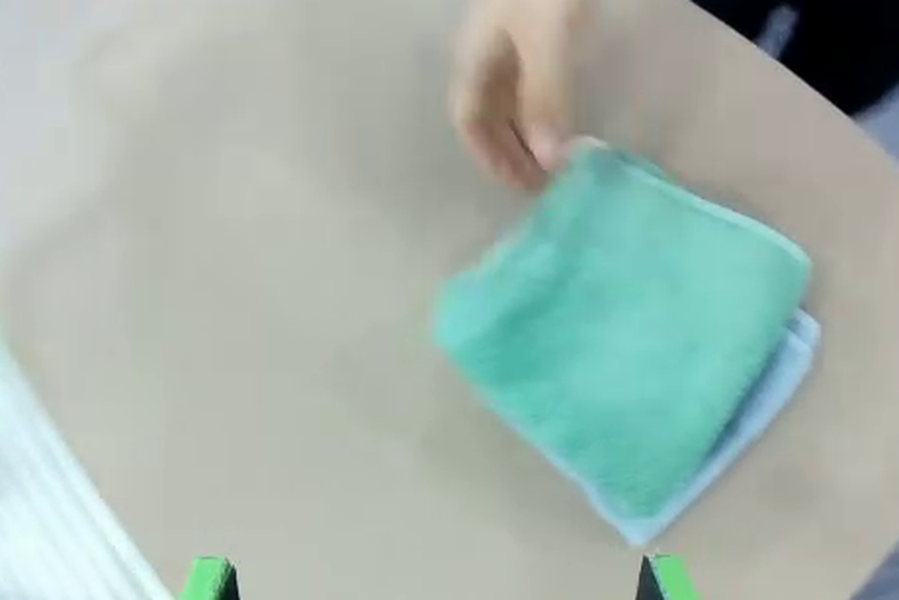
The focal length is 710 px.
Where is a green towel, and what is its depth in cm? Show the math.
Position in the image: (618, 325)
Edge pixels: (523, 223), (736, 407)
Apparent span = sqrt((736 - 523)^2 + (407 - 223)^2) = 281 px
Actual span: about 16.1 cm
Distance from the camera = focal length * actual span / apparent span = 710 * 16.1 / 281 = 40.7 cm
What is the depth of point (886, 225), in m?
0.397
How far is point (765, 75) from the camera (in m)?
0.430
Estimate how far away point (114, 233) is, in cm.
55.8
